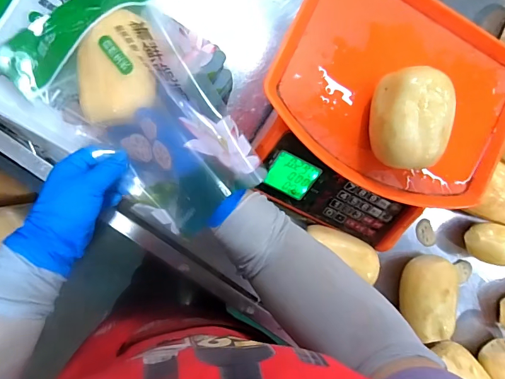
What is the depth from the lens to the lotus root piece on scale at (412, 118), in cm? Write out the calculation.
Edge pixels: (412, 66), (412, 170)
Physical size across the line of sight ≈ 10.9 cm
Size in pixels = 170 - 66 = 104 px
Focal length ≈ 380 px
Distance = focal length · physical size / size in pixels = 380 · 10.9 / 104 = 39.8 cm
